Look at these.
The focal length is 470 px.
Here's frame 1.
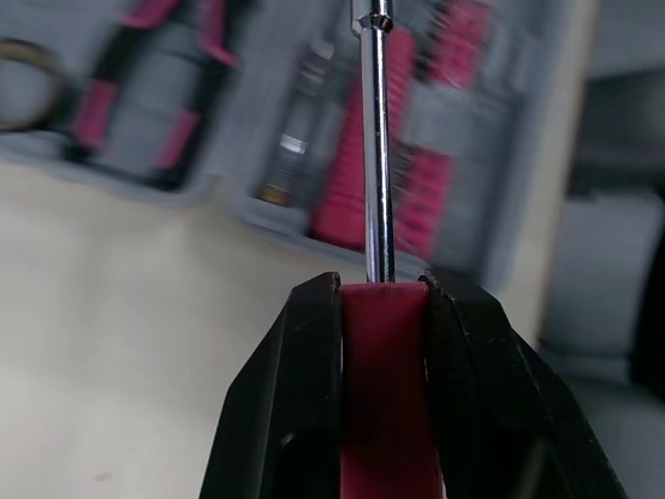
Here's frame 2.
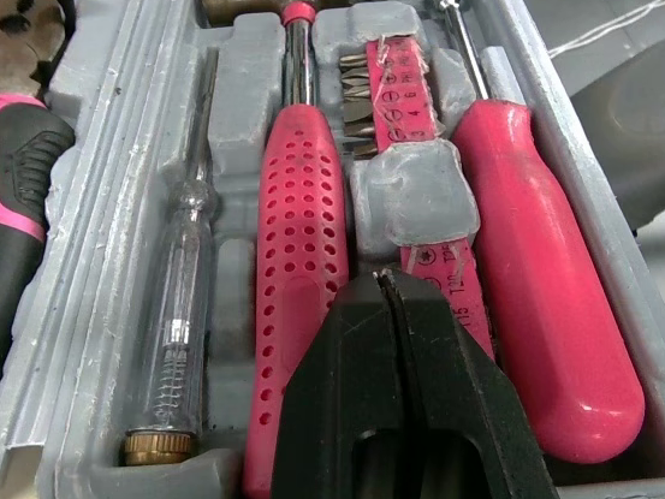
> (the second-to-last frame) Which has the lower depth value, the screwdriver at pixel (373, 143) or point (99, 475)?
The screwdriver at pixel (373, 143) is the nearer one.
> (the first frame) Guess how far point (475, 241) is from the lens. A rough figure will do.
Maybe 0.21 meters.
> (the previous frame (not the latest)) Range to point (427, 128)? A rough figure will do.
Maybe 0.21 meters.
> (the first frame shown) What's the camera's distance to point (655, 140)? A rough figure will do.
Approximately 0.33 meters.
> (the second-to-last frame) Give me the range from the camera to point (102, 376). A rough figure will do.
Maybe 0.19 meters.
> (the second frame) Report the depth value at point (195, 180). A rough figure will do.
Depth: 0.13 meters.
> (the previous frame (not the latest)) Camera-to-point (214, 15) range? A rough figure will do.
Around 0.20 meters.
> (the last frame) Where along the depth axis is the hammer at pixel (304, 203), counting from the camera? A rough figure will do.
Its depth is about 0.11 meters.
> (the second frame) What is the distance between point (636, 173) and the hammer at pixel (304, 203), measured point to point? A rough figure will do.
About 0.22 meters apart.
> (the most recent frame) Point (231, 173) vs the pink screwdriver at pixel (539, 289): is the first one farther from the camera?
Yep
